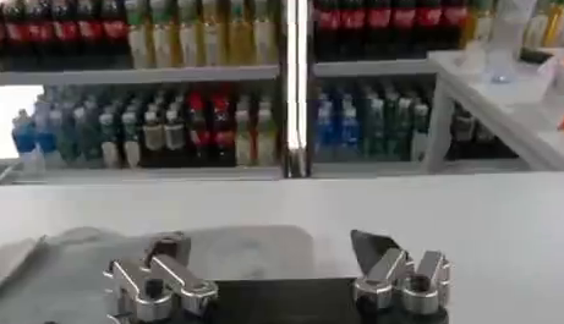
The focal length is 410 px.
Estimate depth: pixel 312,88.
Approximately 1.131 m.
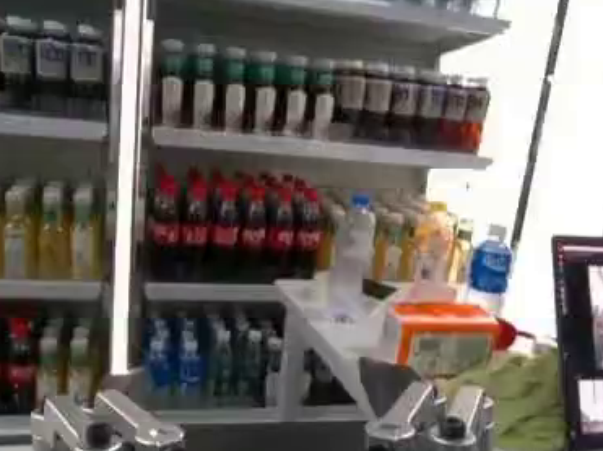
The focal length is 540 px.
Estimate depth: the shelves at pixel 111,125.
Approximately 1.032 m.
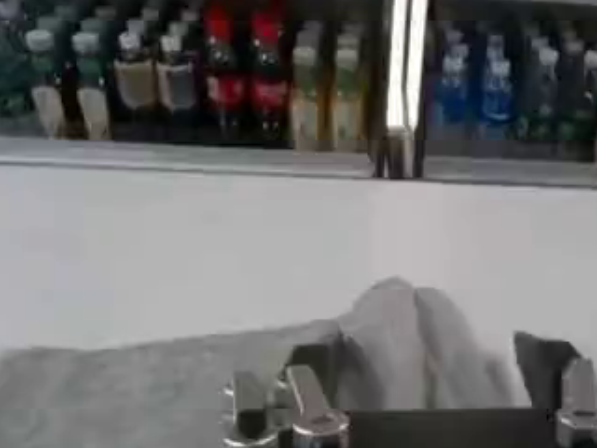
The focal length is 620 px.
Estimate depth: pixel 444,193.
Approximately 0.316 m.
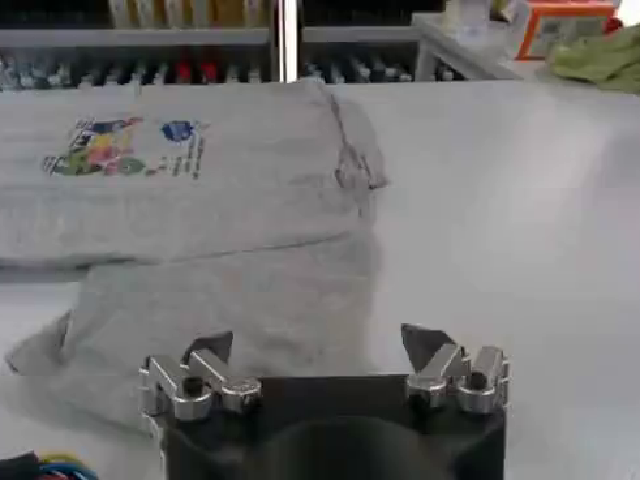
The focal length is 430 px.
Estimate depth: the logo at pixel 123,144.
Approximately 0.447 m.
